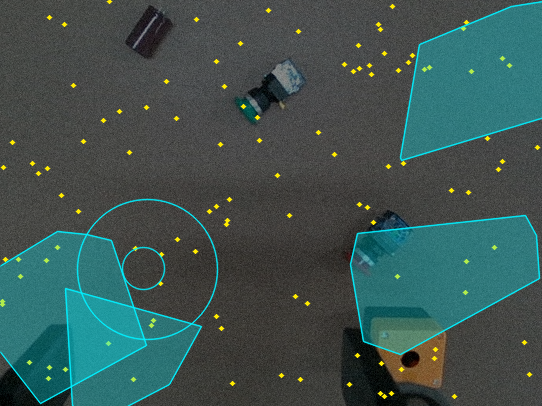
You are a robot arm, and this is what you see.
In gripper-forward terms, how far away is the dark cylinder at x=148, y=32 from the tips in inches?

approx. 14.1 inches

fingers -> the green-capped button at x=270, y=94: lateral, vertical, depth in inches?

right by 1.8 inches, then up by 4.1 inches, then forward by 14.3 inches

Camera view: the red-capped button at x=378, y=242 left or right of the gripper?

right

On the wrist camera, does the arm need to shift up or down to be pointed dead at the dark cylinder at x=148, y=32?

up

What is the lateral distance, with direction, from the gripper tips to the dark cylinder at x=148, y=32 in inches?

left by 3.5 inches

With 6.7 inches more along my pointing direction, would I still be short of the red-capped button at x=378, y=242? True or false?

true

